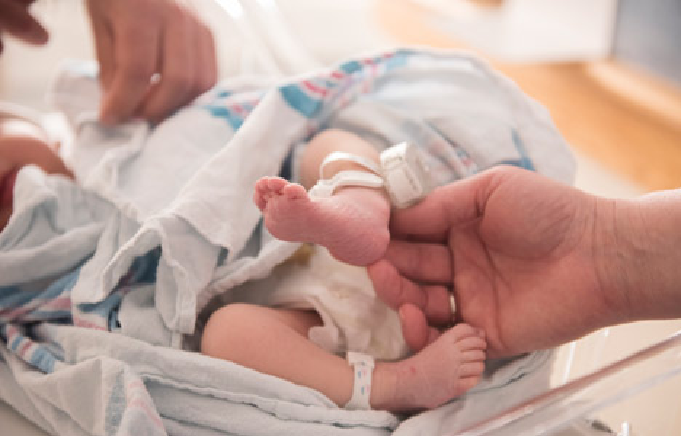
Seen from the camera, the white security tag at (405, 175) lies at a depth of 0.512 metres.
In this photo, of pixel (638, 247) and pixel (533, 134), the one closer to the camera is pixel (638, 247).
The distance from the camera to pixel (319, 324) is 0.524 metres.
